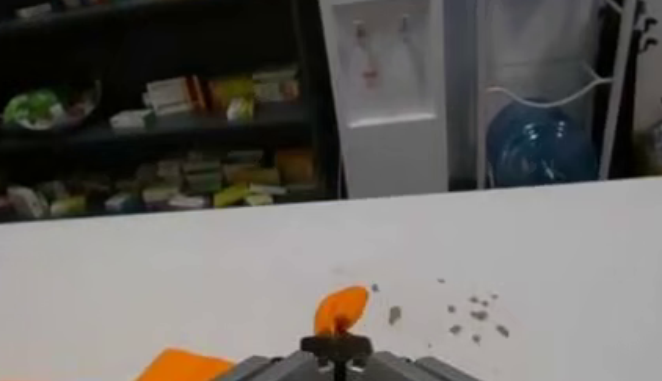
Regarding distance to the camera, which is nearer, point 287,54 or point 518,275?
point 518,275

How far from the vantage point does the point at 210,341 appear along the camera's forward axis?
35.3 cm

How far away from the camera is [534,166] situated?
1.493 meters

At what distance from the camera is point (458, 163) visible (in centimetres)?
188.5

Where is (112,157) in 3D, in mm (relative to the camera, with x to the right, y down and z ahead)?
(-857, -127, 1976)

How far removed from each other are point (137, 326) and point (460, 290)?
24.0cm

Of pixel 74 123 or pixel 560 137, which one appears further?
pixel 74 123

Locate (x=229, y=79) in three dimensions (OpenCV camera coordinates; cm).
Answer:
(-34.3, -37.2, 173.8)

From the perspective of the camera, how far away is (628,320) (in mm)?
317

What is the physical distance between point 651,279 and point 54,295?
1.499 feet

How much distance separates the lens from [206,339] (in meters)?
0.355

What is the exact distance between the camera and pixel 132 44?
178.9cm

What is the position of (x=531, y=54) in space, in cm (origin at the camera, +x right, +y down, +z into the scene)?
(62.9, -42.8, 167.2)

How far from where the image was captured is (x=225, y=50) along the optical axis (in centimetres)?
176.8

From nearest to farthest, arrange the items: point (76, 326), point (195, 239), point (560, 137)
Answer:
1. point (76, 326)
2. point (195, 239)
3. point (560, 137)

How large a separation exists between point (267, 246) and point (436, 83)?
106.4cm

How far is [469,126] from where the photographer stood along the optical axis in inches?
71.46

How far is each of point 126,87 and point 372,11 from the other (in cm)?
102.9

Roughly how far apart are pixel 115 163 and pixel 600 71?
5.622 feet

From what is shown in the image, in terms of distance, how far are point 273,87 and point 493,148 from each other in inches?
28.30

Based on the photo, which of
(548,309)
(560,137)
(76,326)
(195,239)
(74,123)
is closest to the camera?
(548,309)

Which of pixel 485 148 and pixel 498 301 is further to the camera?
pixel 485 148

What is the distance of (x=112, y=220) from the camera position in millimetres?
515
